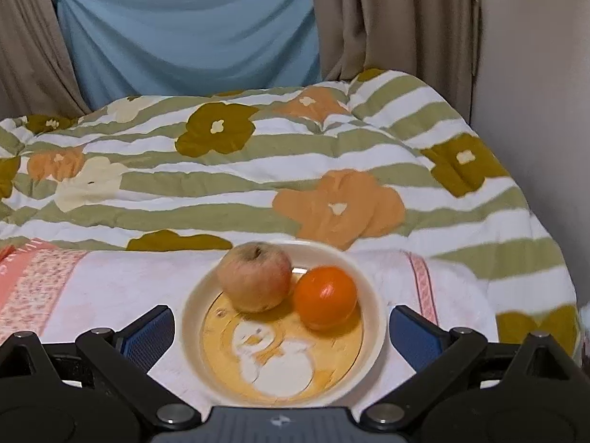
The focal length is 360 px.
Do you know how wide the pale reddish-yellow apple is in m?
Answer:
Something like 0.07 m.
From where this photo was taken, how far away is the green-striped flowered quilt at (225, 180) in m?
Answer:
0.86 m.
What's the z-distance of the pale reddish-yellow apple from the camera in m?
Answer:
It's 0.33 m away.
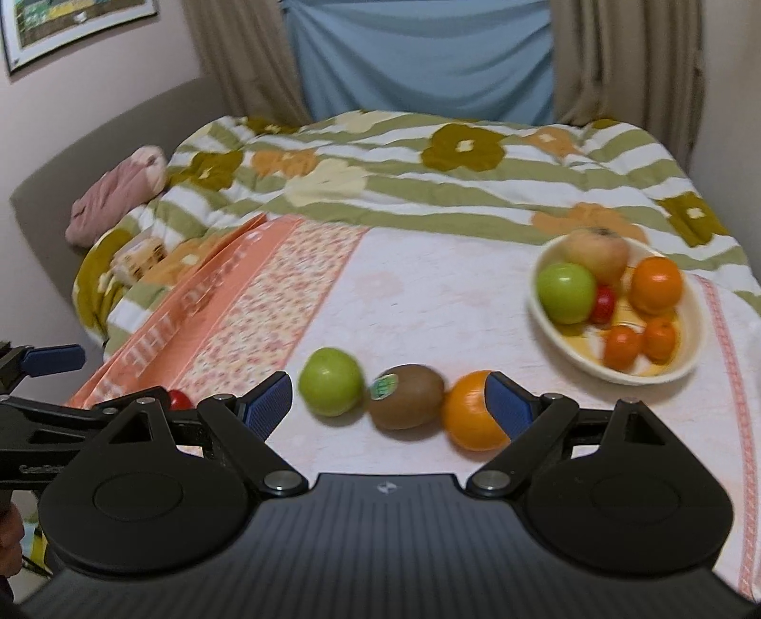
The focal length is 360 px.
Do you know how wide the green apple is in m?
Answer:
Something like 0.05 m.
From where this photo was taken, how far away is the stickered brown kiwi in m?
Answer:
0.24 m.
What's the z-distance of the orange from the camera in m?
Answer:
It's 0.22 m away.
